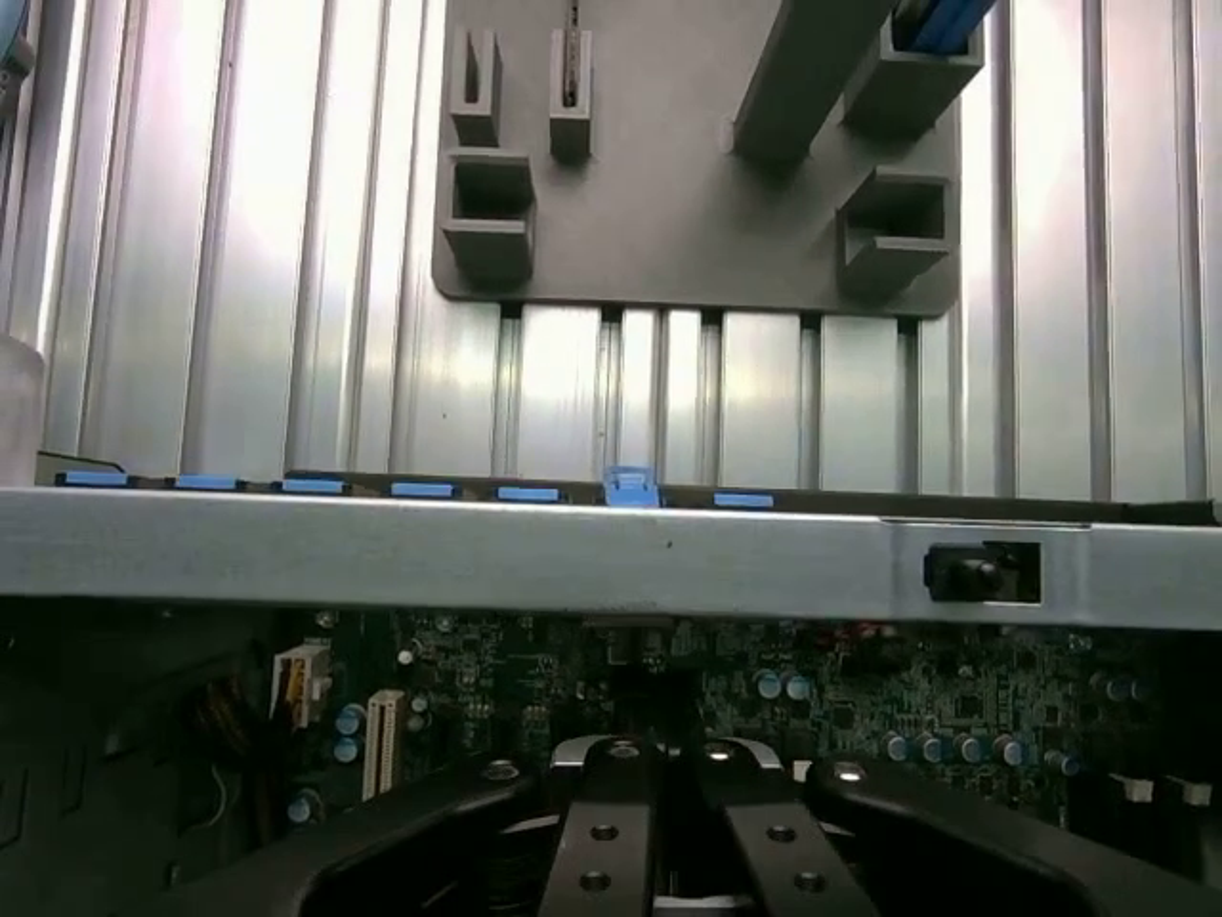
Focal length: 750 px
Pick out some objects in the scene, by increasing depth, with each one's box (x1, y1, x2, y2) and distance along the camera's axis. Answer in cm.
1. blue plastic clip: [603, 466, 661, 508]; 15.5 cm
2. white connector: [269, 644, 332, 728]; 24.0 cm
3. white connector: [1111, 774, 1153, 804]; 24.7 cm
4. white connector: [361, 690, 407, 800]; 24.8 cm
5. green circuit board: [296, 611, 1159, 820]; 26.6 cm

